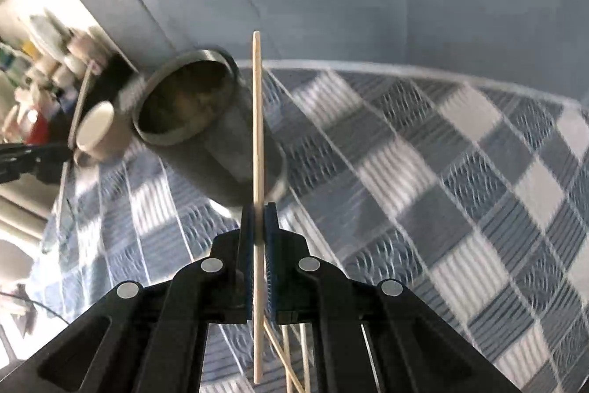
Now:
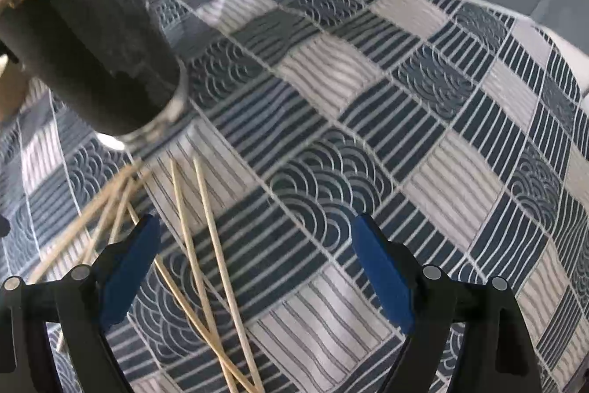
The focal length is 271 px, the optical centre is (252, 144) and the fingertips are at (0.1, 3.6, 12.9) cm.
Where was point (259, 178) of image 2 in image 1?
[336, 257]
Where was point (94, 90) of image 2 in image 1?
[220, 183]
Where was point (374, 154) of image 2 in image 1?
[415, 248]
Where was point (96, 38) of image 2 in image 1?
[229, 157]
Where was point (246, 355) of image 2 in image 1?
[305, 371]
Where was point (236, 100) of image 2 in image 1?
[325, 192]
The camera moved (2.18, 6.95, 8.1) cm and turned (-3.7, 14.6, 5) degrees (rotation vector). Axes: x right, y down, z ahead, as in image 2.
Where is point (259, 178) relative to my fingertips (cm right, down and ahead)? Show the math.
Match in image 1: (336, 257)
Lens distortion: too large to triangulate
Depth by eye ≈ 19.5 cm
Right of the camera = (x − centre x) × depth / focal length = (259 − 252) × 19.5 / 271 = 0.5 cm
Down from the camera = (y − centre y) × depth / focal length = (178 − 144) × 19.5 / 271 = 2.4 cm
Offset = (right, down, depth) − fingertips = (0.5, 2.4, 19.5) − (0.1, 3.6, 12.9) = (0.4, -1.2, 6.6) cm
If I closed now, would that point be between the fingertips? no
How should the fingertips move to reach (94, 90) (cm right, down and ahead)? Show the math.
Match in image 1: (220, 183)
Lens distortion: too large to triangulate
Depth by eye ≈ 16.8 cm
Right of the camera ≈ -11.4 cm
Down from the camera ≈ -3.8 cm
Offset = (right, down, depth) − fingertips = (-11.4, -3.8, 16.8) − (0.1, 3.6, 12.9) = (-11.5, -7.4, 3.9) cm
If I closed now, would that point be between the fingertips? no
